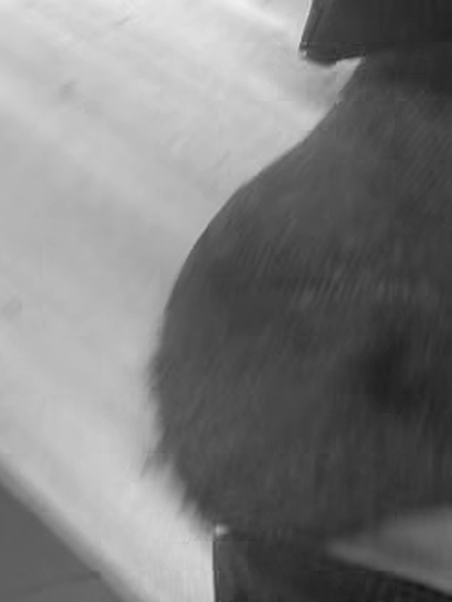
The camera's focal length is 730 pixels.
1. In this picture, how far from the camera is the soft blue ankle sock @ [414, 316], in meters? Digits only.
0.096
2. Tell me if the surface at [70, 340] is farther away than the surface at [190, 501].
yes
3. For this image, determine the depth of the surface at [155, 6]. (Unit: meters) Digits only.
0.134
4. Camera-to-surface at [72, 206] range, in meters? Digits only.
0.139
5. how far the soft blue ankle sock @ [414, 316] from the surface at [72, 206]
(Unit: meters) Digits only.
0.072
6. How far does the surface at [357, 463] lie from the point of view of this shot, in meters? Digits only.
0.095
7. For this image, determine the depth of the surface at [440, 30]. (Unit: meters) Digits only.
0.095
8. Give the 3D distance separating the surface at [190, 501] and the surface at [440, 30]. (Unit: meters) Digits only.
0.076
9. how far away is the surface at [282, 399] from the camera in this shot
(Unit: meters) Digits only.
0.102
